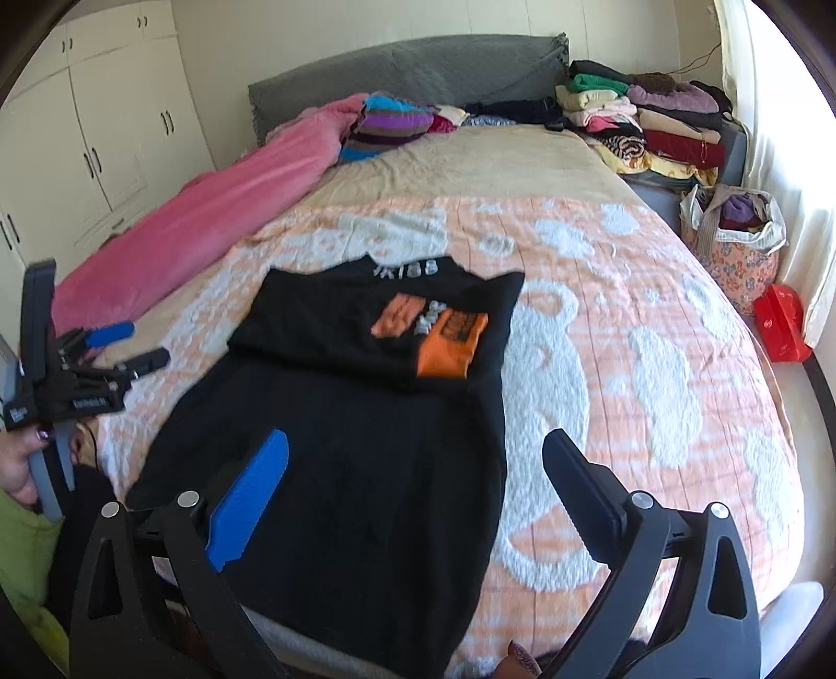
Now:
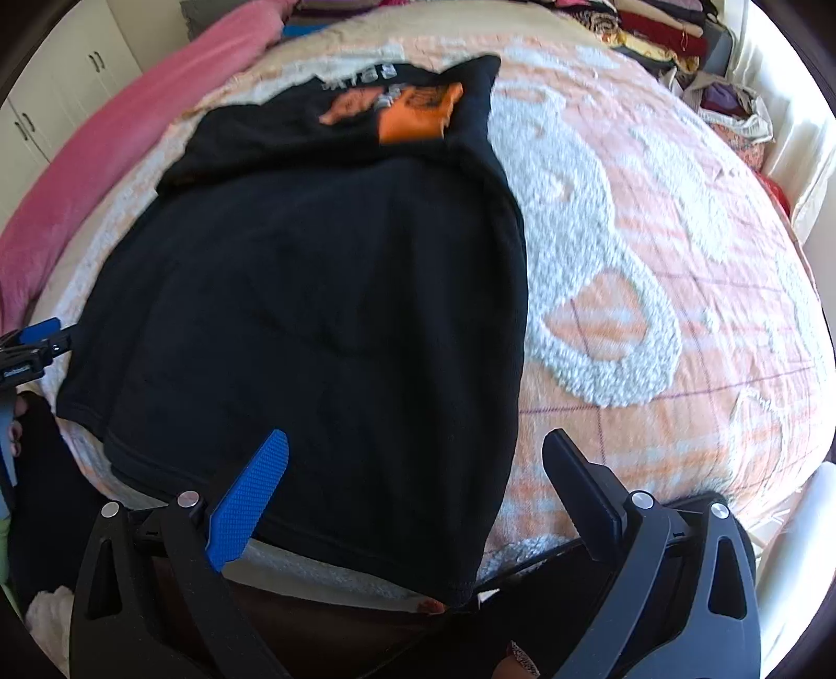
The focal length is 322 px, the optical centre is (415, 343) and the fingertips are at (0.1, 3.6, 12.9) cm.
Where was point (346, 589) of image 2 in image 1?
[357, 674]
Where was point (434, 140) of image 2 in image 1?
[458, 381]
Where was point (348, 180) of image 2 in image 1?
[390, 412]
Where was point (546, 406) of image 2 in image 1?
[501, 586]
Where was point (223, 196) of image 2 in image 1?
[291, 389]
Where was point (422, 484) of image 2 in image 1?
[419, 621]
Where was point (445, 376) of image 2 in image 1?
[440, 568]
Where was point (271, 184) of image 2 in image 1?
[332, 393]
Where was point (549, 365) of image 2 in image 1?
[507, 565]
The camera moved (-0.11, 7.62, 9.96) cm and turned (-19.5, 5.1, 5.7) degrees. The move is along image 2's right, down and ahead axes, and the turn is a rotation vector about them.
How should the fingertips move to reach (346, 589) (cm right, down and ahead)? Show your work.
Match in image 1: (357, 674)
Lens distortion: too large to triangulate
Depth by eye ~ 15.7 cm
Right of the camera ~ -4.4 cm
Down from the camera ~ 15.7 cm
Offset = (right, down, depth) - fingertips = (-4.4, 15.7, 15.7) - (0.1, 3.6, 12.9) = (-4.5, 12.1, 2.8) cm
Between the fingers? no
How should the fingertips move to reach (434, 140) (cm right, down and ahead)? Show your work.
Match in image 1: (458, 381)
Lens distortion: too large to triangulate
Depth by eye ~ 19.6 cm
Right of the camera ~ 1.4 cm
Down from the camera ~ -14.5 cm
Offset = (right, down, depth) - fingertips = (1.4, -14.5, 19.6) - (0.1, 3.6, 12.9) = (1.3, -18.1, 6.7) cm
Between the fingers? no
